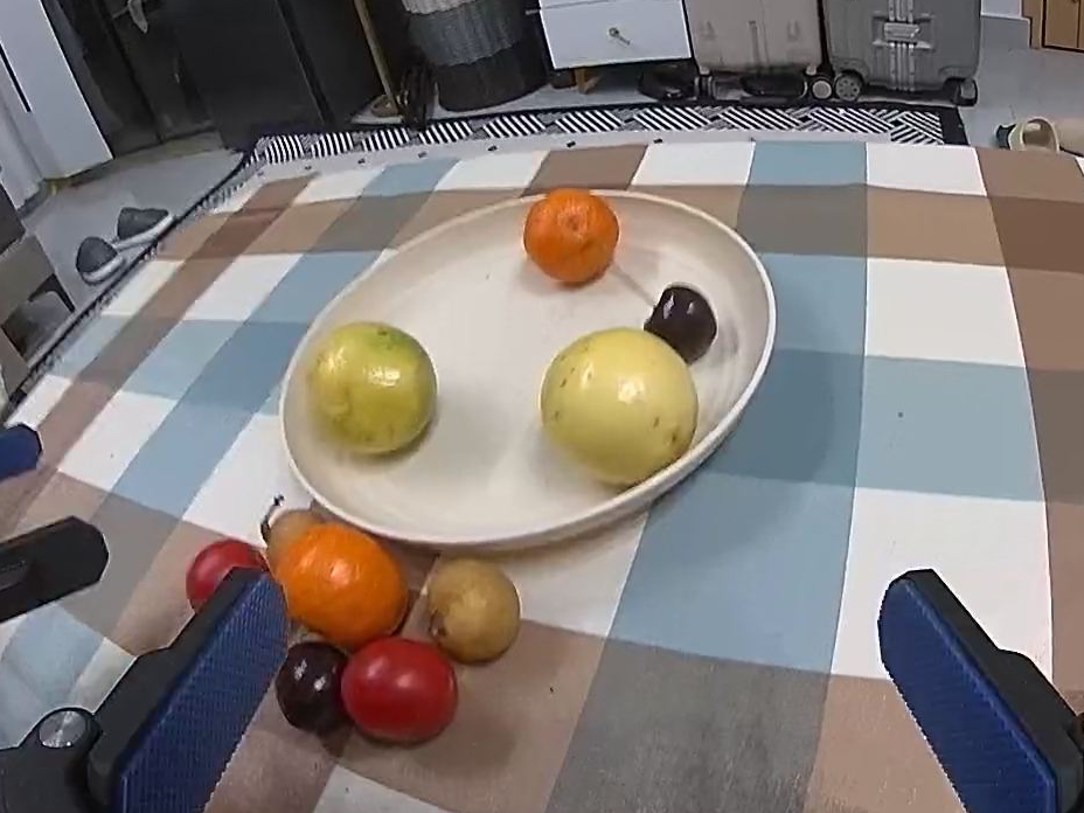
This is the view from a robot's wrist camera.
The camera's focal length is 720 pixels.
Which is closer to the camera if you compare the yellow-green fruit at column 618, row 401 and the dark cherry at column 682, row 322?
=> yellow-green fruit
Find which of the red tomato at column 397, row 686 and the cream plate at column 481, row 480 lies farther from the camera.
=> cream plate
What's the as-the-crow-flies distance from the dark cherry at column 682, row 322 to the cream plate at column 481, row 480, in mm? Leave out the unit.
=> 94
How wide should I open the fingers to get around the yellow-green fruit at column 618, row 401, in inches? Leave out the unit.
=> 1.8
